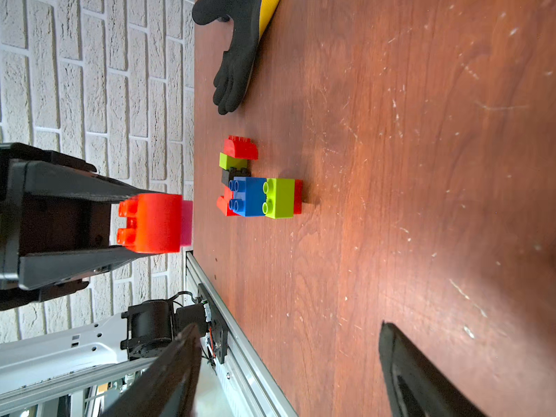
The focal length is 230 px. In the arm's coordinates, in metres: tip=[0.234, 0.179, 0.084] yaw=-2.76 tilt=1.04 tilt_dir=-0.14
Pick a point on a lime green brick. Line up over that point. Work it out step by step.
Lime green brick: at (279, 187)
Spot straight below the gripper: (404, 295)
Gap right in the picture ≈ -0.088 m
Gap up in the picture ≈ 0.062 m
Picture right, in the arm's axes = (cos(yaw), sin(yaw)) = (cos(-2.76), sin(-2.76)) = (-0.928, -0.372)
Picture up, in the arm's axes = (-sin(yaw), cos(yaw)) = (0.372, -0.928)
Move = gap right × picture right + gap up × picture up = -0.088 × (-0.928, -0.372) + 0.062 × (0.372, -0.928) = (0.105, -0.025) m
Goal = tip + move = (0.234, 0.179) + (0.105, -0.025) = (0.339, 0.154) m
Distance to move = √(0.105² + (-0.025)²) = 0.108 m
Already lined up (within 0.02 m)? 0.108 ≥ 0.02, so no
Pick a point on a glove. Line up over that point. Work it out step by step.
Glove: at (251, 13)
Spot straight below the gripper: (404, 295)
Gap right in the picture ≈ -0.179 m
Gap up in the picture ≈ 0.256 m
Picture right, in the arm's axes = (cos(yaw), sin(yaw)) = (cos(-2.76), sin(-2.76)) = (-0.928, -0.372)
Picture up, in the arm's axes = (-sin(yaw), cos(yaw)) = (0.372, -0.928)
Move = gap right × picture right + gap up × picture up = -0.179 × (-0.928, -0.372) + 0.256 × (0.372, -0.928) = (0.261, -0.171) m
Goal = tip + move = (0.234, 0.179) + (0.261, -0.171) = (0.495, 0.008) m
Distance to move = √(0.261² + (-0.171)²) = 0.312 m
Already lined up (within 0.02 m)? 0.312 ≥ 0.02, so no
